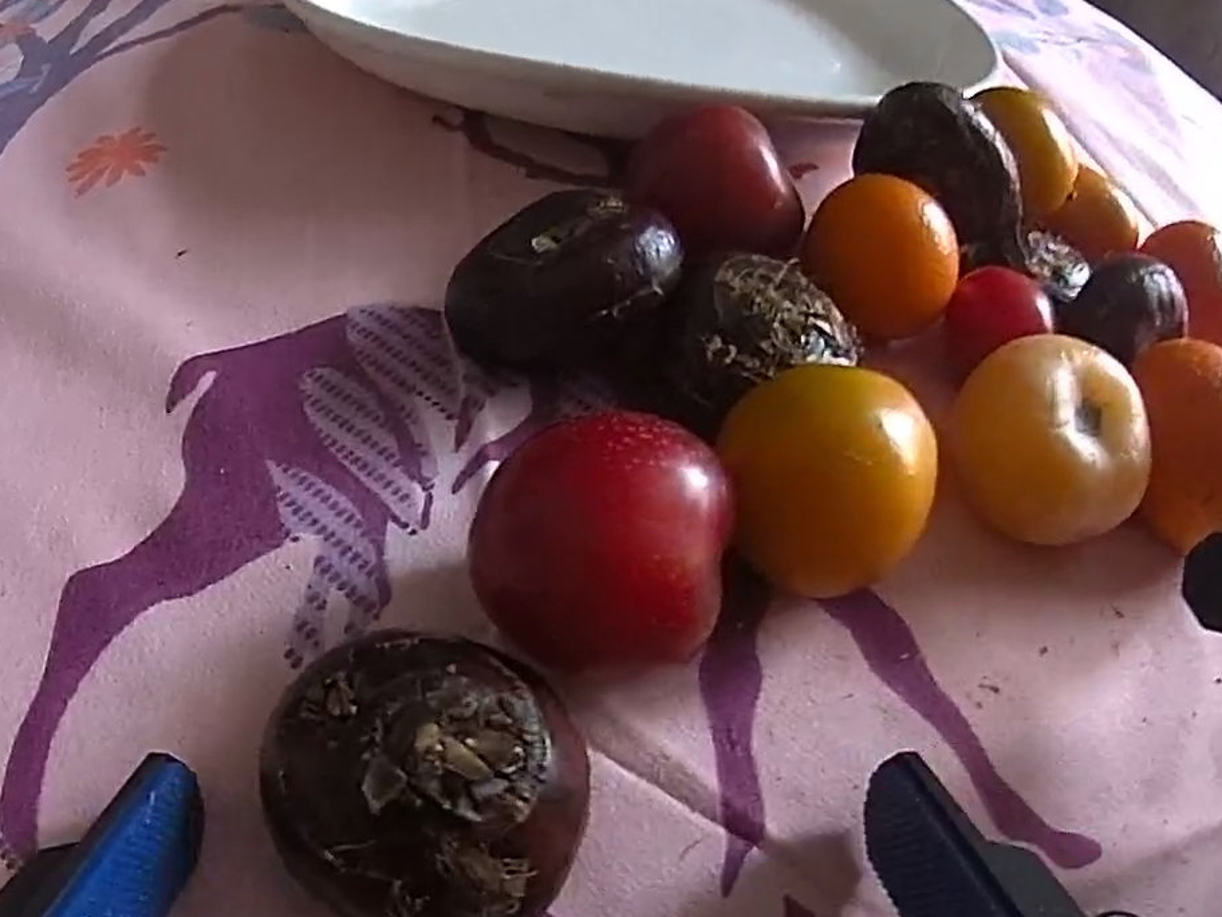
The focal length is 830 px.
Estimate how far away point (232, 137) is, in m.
0.218
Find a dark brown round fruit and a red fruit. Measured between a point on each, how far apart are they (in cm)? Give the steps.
Dark brown round fruit: pixel (418, 764), depth ≈ 8.9 cm
Red fruit: pixel (596, 540), depth ≈ 10.1 cm
Gap across the image ≈ 3.2 cm
Depth gap = 10.1 - 8.9 = 1.2 cm
Distance = √(gap across the image² + depth gap²) = √(3.2² + 1.2²) = 3.4 cm
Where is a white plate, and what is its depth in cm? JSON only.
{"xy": [575, 8], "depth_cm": 26.1}
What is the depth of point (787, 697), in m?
0.123
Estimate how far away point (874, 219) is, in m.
0.147
